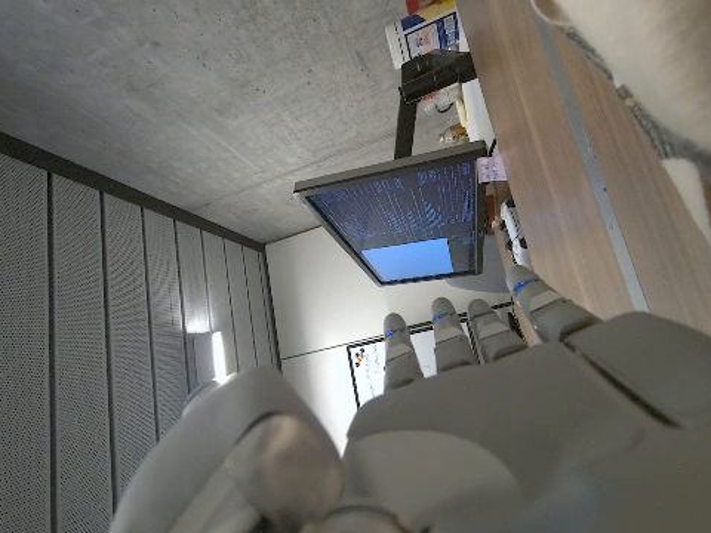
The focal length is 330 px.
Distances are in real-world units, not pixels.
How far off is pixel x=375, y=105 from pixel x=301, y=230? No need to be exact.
A string stretched from pixel x=301, y=230 to pixel x=375, y=105 would measure 1.3 meters.
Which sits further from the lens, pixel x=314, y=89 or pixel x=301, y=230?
Out of pixel x=301, y=230 and pixel x=314, y=89, the one further from the camera is pixel x=301, y=230.
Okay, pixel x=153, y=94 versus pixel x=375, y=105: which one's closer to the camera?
Of pixel x=153, y=94 and pixel x=375, y=105, the camera is closer to pixel x=153, y=94.
